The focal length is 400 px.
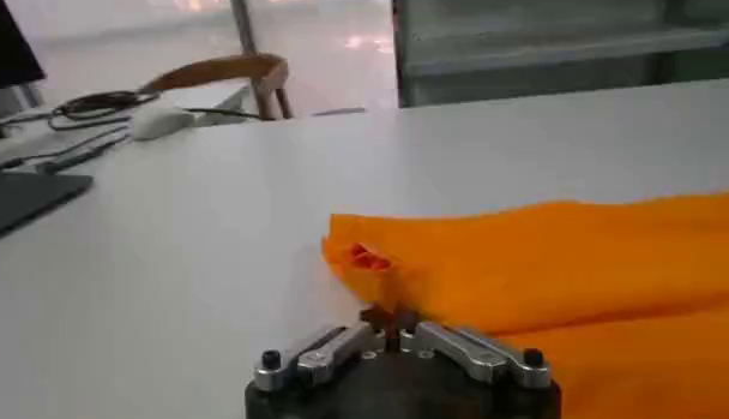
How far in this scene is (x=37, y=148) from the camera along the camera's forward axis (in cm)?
68.3

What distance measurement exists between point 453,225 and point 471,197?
0.219 ft

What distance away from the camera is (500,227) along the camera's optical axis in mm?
282

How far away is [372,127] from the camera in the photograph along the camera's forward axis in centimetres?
54.6

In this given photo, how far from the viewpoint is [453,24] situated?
1.49 m

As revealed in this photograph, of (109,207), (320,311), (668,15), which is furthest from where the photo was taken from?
(668,15)

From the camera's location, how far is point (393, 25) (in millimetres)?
1093

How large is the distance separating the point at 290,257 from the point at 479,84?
145.0 cm

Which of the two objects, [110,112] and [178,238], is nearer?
[178,238]

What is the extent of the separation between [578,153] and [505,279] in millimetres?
227

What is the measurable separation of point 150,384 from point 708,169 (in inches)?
17.74

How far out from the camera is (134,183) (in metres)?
0.48

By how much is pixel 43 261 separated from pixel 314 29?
165.1 cm

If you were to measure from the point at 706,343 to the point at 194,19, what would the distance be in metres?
2.09

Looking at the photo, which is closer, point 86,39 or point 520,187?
point 520,187

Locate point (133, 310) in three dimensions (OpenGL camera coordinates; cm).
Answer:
(-16.0, -7.0, -27.1)

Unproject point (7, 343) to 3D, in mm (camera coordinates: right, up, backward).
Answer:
(-234, -88, -256)

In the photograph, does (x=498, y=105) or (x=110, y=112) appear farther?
(x=110, y=112)

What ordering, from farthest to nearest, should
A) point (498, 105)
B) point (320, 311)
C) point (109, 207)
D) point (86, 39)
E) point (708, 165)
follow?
point (86, 39) → point (498, 105) → point (109, 207) → point (708, 165) → point (320, 311)

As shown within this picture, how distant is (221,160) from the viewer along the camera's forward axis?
20.15 inches

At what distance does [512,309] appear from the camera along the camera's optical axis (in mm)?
217

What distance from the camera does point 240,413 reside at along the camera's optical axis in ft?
0.63

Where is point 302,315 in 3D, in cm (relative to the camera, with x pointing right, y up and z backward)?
(-3.9, -6.6, -24.7)
